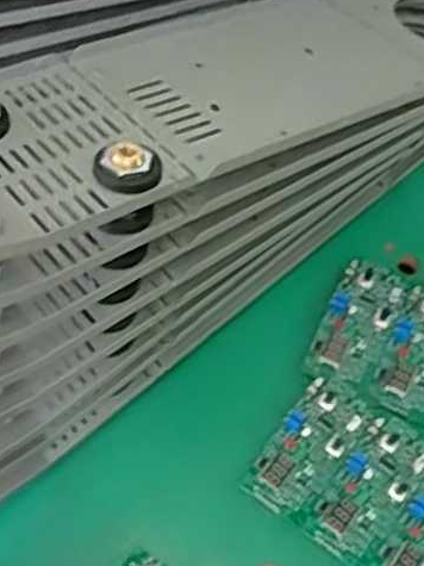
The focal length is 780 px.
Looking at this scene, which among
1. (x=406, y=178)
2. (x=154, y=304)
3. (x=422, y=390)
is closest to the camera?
(x=154, y=304)

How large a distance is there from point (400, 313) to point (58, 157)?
0.285 metres

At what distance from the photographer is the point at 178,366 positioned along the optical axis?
0.569 meters

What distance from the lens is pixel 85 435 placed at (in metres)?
0.536

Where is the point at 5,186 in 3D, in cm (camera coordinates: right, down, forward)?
(-11.2, -5.2, 41.9)

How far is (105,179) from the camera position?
0.430m

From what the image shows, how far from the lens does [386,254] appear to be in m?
0.629

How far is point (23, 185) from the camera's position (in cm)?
42.1

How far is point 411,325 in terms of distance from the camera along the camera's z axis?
582 mm

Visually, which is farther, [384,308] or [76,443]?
[384,308]

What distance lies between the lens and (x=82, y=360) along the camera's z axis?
469mm

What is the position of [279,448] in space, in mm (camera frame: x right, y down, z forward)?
(47, 115, 539)

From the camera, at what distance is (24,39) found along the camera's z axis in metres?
0.581

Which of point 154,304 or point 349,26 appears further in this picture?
point 349,26

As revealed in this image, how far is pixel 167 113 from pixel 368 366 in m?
0.234

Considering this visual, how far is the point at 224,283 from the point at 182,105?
0.121m

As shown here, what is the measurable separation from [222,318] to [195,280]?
8.2 cm

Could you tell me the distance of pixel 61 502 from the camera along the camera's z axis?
53.1cm

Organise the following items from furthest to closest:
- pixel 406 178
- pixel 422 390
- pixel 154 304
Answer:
pixel 406 178 → pixel 422 390 → pixel 154 304

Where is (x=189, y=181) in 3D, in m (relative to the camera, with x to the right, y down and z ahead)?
(-0.013, -0.056, 0.438)

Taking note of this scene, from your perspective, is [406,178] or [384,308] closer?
[384,308]

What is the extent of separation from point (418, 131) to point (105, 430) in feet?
1.049

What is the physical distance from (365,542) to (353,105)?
287 mm
